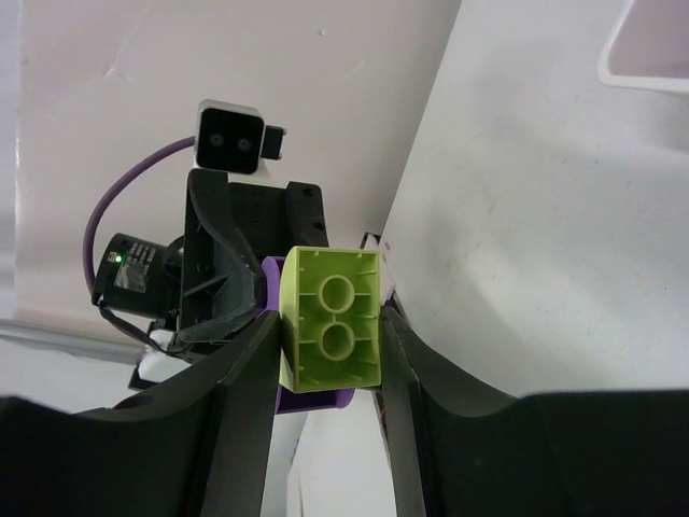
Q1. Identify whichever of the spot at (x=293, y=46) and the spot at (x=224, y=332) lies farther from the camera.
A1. It would be the spot at (x=293, y=46).

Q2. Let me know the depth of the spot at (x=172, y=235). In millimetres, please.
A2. Estimated at 685 mm.

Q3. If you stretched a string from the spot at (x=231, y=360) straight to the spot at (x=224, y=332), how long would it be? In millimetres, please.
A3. It comes to 118 mm.

